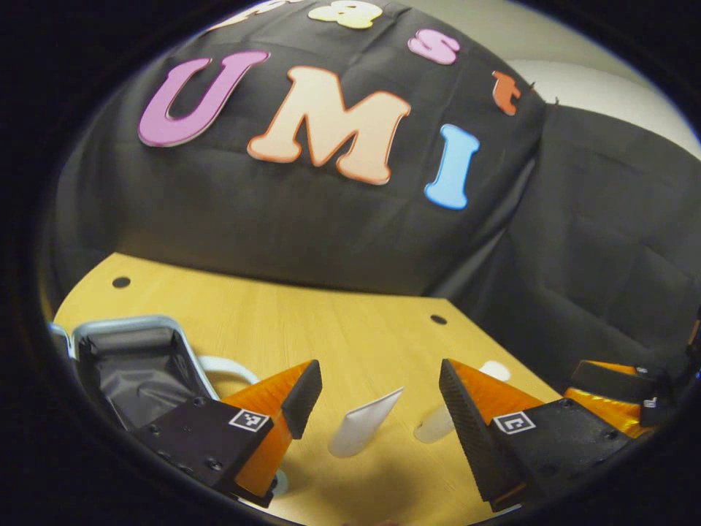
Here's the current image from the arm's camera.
Camera distance of pixel (533,136) in cm? -> 63.9
Pixel (302,166) nearer to the lens than pixel (266,273)? -> Yes.
From pixel (302,166), how far is pixel (367,313) in cm? -> 43.1
Quick one: depth of pixel (459,118) in cm? -> 53.5
How far do you reckon pixel (533,136) is from pixel (266,273) in cm? -> 119.8
Not the pixel distance, the real one: how far is pixel (544,251) from pixel (459,118) in cm? -> 59.5
